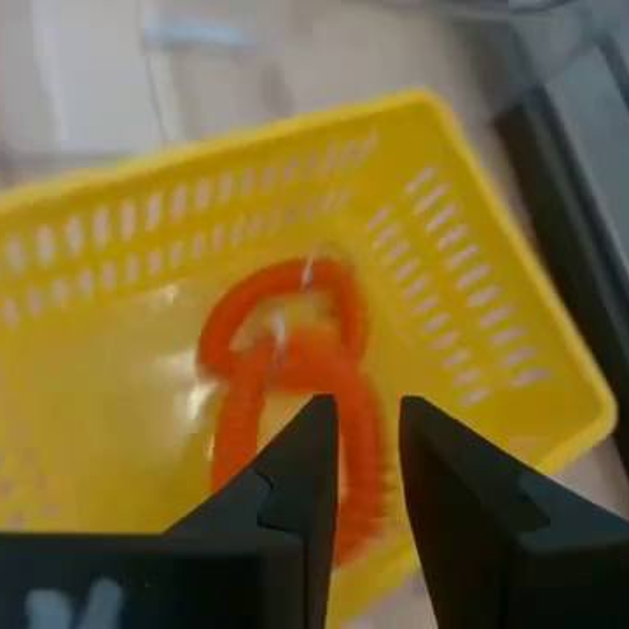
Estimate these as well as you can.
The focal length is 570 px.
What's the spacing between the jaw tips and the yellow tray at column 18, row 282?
9.5cm
